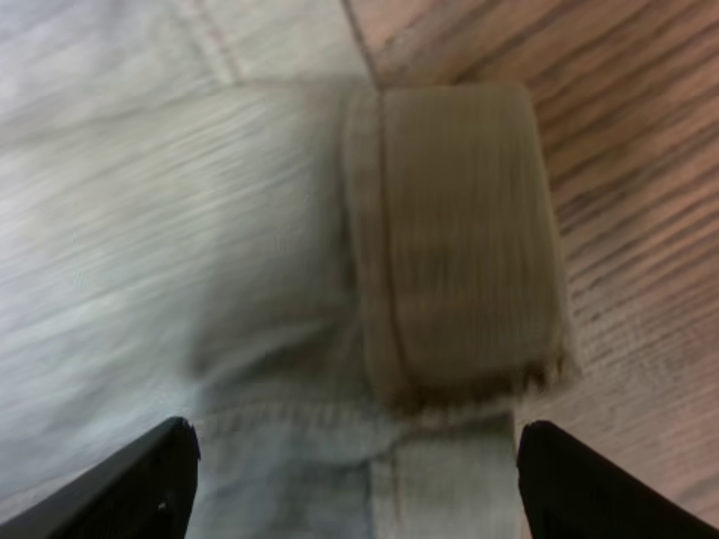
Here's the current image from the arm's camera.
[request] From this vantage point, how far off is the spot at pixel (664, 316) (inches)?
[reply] 4.9 in
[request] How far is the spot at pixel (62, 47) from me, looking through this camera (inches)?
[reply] 4.6 in
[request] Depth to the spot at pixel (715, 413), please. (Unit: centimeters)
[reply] 13.4 cm
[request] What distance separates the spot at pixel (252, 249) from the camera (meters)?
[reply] 0.131 m
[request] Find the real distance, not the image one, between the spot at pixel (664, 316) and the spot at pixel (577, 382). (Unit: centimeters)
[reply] 2.8 cm
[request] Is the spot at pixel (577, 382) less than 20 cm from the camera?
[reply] yes
